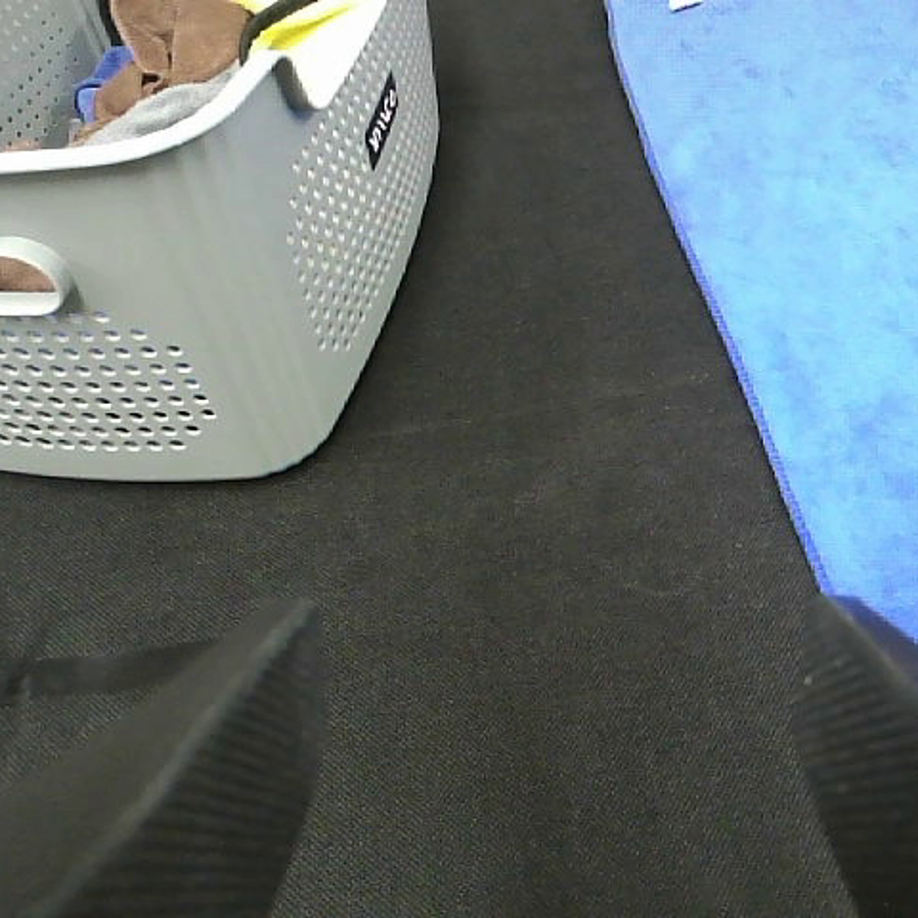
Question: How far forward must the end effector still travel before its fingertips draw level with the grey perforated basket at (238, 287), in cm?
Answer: about 26.9 cm

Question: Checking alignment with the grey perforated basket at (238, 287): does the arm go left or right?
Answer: left

